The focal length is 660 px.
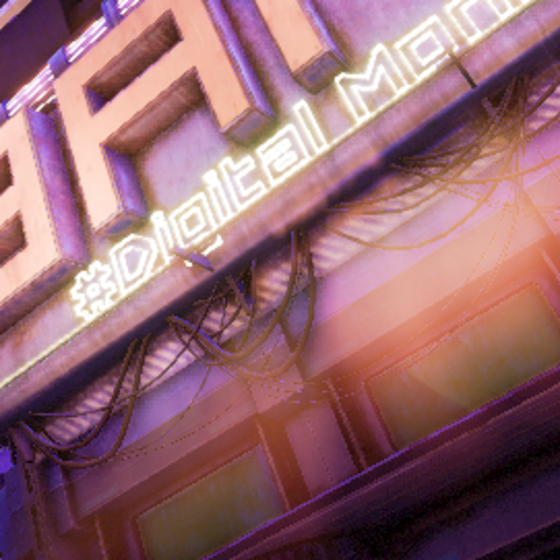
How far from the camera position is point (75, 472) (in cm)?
1227

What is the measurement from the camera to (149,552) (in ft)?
39.3

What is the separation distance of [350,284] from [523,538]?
3995 millimetres

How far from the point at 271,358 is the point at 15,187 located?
5557mm

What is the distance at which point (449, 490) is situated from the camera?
26.9ft

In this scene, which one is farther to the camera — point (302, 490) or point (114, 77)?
point (114, 77)

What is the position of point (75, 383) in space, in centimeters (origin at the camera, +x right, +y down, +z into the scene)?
(-342, 168, 1178)

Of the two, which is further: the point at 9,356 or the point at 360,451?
the point at 9,356

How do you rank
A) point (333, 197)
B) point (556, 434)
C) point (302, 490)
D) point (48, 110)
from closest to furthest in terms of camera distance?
point (556, 434) → point (333, 197) → point (302, 490) → point (48, 110)

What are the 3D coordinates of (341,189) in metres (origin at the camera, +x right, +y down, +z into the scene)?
(0.91, -1.33, 9.28)

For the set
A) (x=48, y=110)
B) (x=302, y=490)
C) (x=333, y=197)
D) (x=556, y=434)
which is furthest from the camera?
(x=48, y=110)

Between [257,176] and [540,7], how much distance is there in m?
4.54

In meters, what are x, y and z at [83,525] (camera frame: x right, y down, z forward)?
(-3.29, 4.11, 12.08)

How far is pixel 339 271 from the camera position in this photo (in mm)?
10038

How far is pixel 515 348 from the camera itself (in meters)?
9.15

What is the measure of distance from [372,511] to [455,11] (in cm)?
637

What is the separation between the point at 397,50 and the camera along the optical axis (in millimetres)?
8869

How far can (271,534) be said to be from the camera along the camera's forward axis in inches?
194

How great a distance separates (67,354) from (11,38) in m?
12.2

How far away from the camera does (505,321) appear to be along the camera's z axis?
9279mm

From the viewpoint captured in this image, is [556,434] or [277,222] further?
[277,222]

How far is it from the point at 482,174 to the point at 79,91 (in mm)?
6969

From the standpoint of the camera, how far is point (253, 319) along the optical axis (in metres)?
10.4
